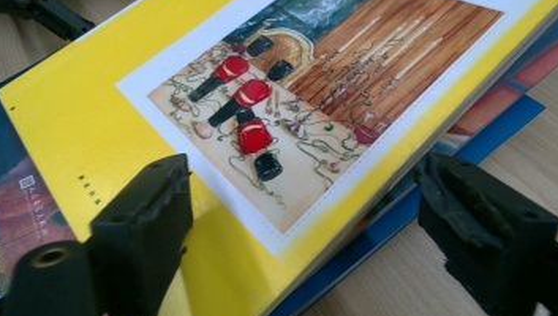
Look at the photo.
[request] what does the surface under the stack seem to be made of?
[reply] wood, or something wood-look
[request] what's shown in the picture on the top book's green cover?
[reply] the top book's cover is actually yellow, and its picture shows red and black figures near some wooden planks.
[request] How far does the camera sit from point (x=547, y=165)? (Unit: inches) Just the number.
[reply] 6.5
[request] Work out how far point (x=7, y=146) is from the camera's viewpoint. (Unit: inches) Just the number.
[reply] 5.8
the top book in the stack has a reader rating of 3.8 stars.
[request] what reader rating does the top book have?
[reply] 3.8 stars
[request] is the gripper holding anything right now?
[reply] no, it looks empty
